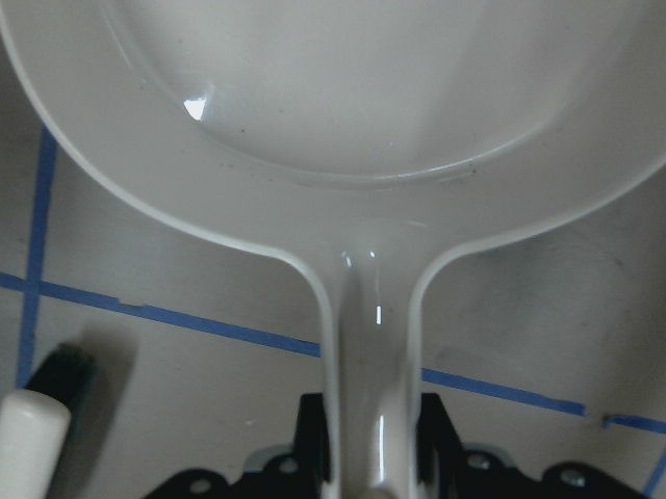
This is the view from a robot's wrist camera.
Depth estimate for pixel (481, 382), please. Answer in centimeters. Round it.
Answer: 35 centimeters.
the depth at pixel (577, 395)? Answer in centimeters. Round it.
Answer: 36 centimeters.
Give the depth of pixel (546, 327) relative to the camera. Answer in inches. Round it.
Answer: 13 inches.
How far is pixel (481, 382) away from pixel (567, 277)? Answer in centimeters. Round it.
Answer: 10 centimeters.
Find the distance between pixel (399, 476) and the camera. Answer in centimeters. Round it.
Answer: 14 centimeters.
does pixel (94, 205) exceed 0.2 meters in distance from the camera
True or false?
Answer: True.
